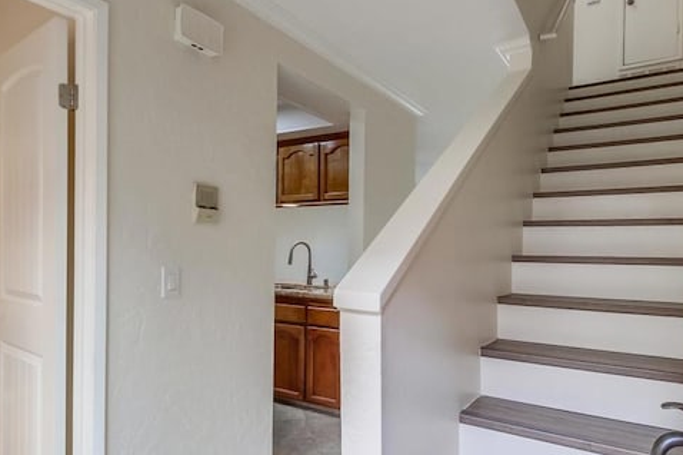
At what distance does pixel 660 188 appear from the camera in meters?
2.01

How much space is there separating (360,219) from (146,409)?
1.90m

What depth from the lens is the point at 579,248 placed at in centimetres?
205

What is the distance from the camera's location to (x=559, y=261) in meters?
1.90

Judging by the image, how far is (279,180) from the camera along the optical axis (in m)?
4.73

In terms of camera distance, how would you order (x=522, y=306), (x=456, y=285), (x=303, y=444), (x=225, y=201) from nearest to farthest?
(x=456, y=285), (x=522, y=306), (x=225, y=201), (x=303, y=444)

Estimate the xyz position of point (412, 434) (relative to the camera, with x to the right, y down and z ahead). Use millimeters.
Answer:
(188, 549, 1222)

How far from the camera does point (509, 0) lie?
87.8 inches

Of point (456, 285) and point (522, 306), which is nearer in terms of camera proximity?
point (456, 285)

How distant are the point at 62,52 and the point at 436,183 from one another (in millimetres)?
1408

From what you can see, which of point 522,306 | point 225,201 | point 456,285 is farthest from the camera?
point 225,201

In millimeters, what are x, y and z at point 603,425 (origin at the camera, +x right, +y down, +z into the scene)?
(781, 590, 1358)

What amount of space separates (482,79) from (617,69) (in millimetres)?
2335

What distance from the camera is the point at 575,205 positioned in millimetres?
2199

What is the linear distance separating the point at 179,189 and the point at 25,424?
3.63 feet

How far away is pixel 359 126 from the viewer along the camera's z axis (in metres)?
3.25

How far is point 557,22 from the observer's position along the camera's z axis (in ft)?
8.87

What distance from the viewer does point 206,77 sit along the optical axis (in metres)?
2.09

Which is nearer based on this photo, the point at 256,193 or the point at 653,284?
the point at 653,284

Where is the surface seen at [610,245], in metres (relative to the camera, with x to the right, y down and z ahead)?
(1.15, 0.08, 1.97)

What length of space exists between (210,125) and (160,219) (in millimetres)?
494

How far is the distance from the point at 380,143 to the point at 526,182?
1.41 metres

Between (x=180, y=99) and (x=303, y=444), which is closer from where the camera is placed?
(x=180, y=99)
